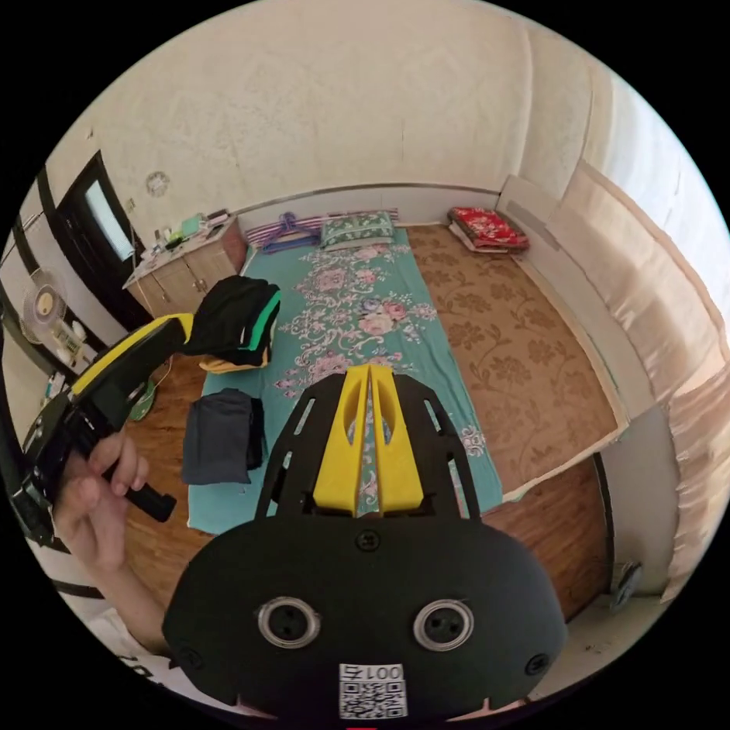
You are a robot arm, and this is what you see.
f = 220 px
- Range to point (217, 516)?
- Somewhere near 0.71 metres.
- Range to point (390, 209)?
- Somewhere near 1.93 metres.
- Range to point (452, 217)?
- Somewhere near 1.90 metres.
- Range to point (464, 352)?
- Somewhere near 1.14 metres.
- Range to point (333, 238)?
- Somewhere near 1.73 metres.
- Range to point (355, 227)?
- Somewhere near 1.70 metres.
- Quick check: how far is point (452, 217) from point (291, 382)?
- My estimate is 2.26 metres.
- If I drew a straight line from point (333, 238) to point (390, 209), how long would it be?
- Just about 0.77 metres.
